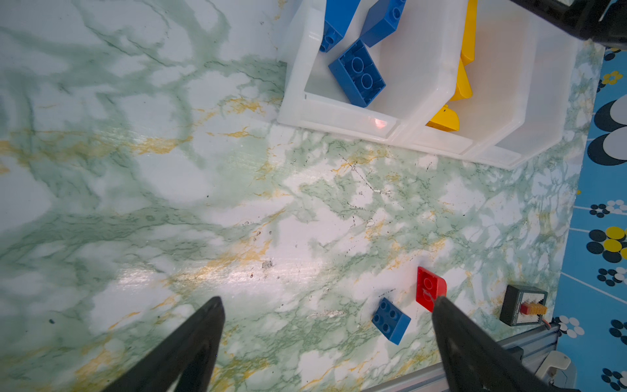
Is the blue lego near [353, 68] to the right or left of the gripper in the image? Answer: Right.
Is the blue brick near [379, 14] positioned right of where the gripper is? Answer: Yes.
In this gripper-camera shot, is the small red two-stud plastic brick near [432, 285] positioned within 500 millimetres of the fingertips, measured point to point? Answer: Yes.
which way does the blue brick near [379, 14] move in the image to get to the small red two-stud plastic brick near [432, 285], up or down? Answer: Down.
